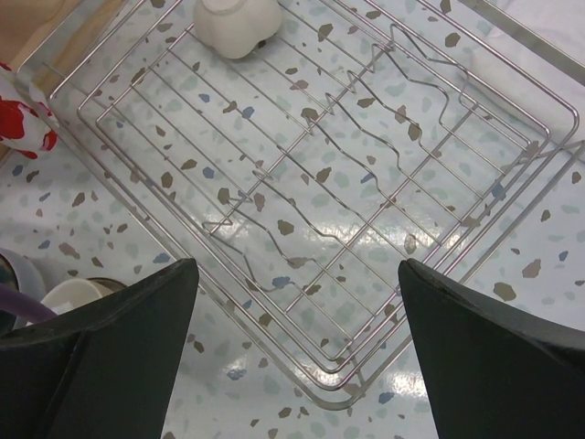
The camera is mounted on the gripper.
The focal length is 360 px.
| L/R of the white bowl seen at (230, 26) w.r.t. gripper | left |
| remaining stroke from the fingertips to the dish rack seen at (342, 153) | 22.2 cm |
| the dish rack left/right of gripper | right |
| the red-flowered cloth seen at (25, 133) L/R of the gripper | left |
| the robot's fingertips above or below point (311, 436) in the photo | above |
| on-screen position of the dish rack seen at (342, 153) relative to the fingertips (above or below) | above |
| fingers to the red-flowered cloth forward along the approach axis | 17.5 cm |
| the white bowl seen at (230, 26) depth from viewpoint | 36.4 cm |
